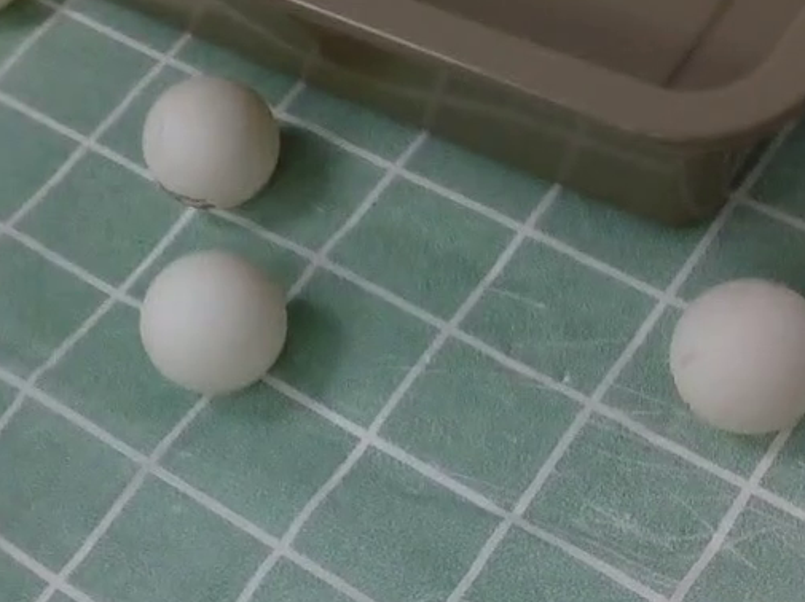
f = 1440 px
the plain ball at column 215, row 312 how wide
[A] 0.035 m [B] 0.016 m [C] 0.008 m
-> A
